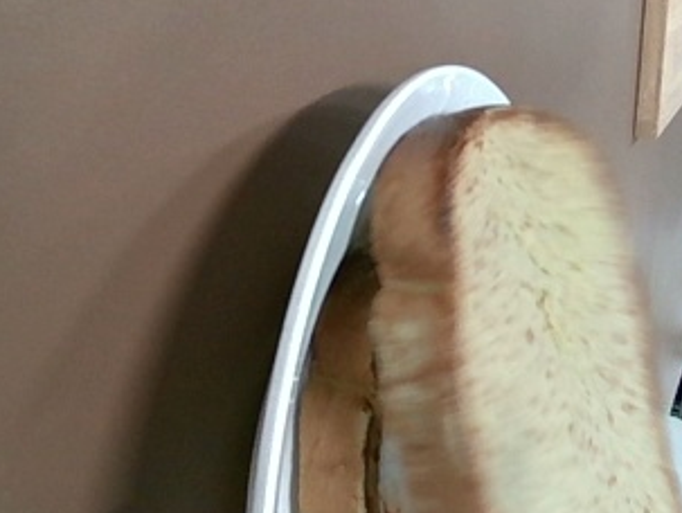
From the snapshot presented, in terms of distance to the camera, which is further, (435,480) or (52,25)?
(435,480)

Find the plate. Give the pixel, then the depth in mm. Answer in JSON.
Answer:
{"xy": [322, 266], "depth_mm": 157}

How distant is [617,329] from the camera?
20.4cm

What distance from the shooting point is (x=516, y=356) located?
0.579 feet

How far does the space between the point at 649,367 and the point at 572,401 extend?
0.037 meters

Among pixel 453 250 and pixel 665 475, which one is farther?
pixel 665 475

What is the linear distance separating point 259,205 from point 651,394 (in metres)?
0.103

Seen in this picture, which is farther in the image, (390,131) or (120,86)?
(390,131)

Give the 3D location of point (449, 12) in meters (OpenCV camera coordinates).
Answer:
(0.033, -0.075, 0.268)

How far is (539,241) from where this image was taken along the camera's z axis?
0.627ft

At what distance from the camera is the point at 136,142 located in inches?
5.71

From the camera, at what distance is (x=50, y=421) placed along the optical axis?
0.135 metres

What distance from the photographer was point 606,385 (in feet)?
0.637

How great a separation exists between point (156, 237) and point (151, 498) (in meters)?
0.049

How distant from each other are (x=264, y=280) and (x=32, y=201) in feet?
0.229

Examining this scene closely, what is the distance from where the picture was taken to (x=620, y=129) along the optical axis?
1.888 ft

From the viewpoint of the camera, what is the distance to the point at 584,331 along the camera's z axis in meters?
0.194

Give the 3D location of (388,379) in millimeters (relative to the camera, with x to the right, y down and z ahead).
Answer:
(9, 24, 173)
